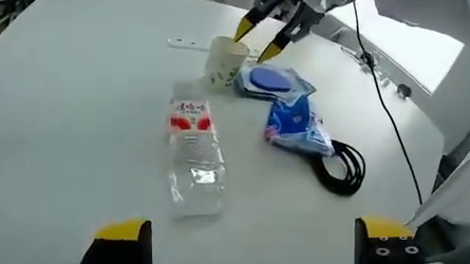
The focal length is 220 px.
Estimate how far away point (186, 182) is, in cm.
18.7
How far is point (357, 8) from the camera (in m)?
2.304
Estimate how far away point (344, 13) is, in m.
2.457
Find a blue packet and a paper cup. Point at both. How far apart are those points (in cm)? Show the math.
Blue packet: pixel (307, 136), depth ≈ 31.9 cm
Paper cup: pixel (228, 55), depth ≈ 33.0 cm
Offset in the image plane ≈ 17.1 cm
Depth offset = 33.0 − 31.9 = 1.1 cm
Distance = √(offset in the image plane² + depth offset²) = √(17.1² + 1.1²) = 17.1 cm
